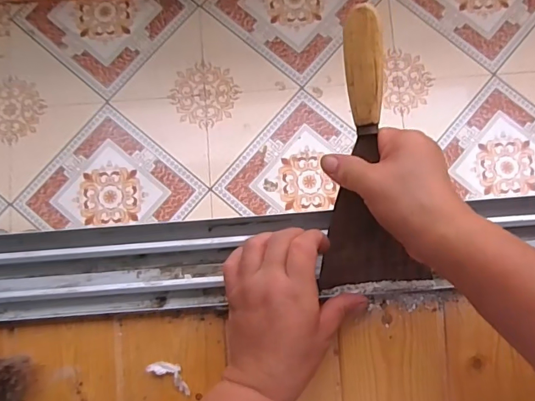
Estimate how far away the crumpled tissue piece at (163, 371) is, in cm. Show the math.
Endpoints: (146, 366), (190, 393)
True size ≈ 4.4 cm
Size in pixels = √((190 - 146)² + (393 - 366)²) = 52 px
Focal length ≈ 440 px
Distance = focal length × true size / size in pixels = 440 × 4.4 / 52 = 37.2 cm
